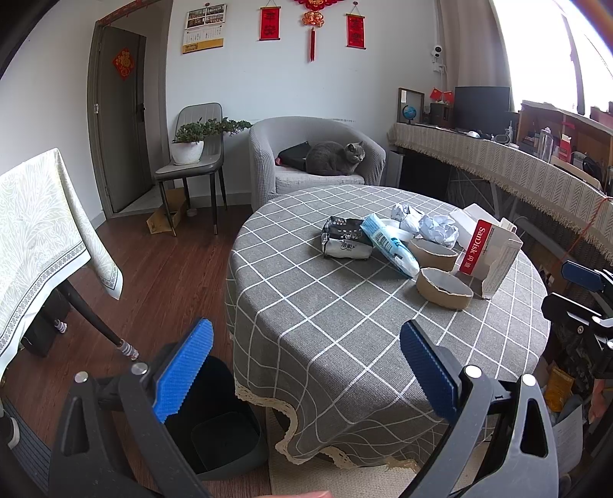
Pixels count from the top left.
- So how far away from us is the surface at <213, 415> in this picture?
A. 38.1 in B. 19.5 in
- B
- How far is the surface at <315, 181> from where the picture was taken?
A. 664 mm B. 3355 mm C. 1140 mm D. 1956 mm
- C
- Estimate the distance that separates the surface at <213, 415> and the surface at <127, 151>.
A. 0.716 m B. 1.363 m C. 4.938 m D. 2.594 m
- D
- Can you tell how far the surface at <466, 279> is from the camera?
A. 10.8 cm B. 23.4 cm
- B
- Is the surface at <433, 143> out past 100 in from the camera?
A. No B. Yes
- A
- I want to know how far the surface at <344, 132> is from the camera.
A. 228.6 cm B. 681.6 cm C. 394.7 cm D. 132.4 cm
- D
